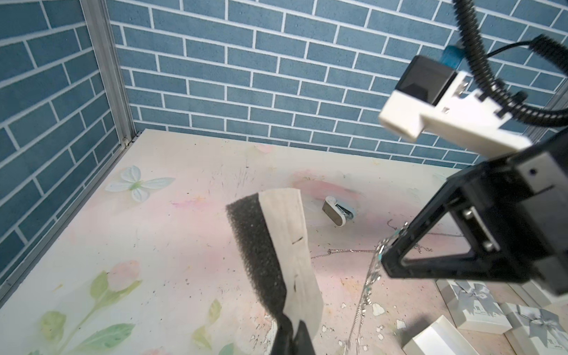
The depth of pixel x=32, y=42 is 40.1cm.
The estimated depth of pixel x=86, y=129 from the camera is 52.2cm.
Relative to the camera, pixel x=94, y=109 is deeper than pixel x=130, y=322 by 26.0cm.
Seen from the camera, pixel x=369, y=337 lies at a depth of 31.0cm.
Straight-line distance, pixel x=86, y=129 to pixel x=369, y=337: 65.0cm.
The estimated depth of pixel x=529, y=27 from the camera is 58.9cm.
